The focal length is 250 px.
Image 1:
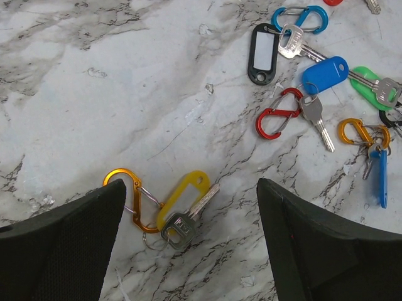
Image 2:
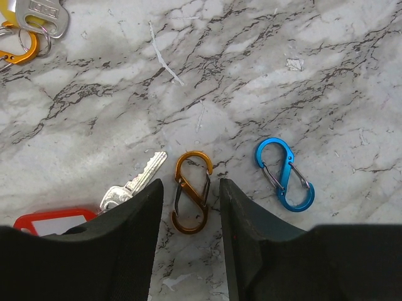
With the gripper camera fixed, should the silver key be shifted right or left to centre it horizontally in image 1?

left

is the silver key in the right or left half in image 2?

left

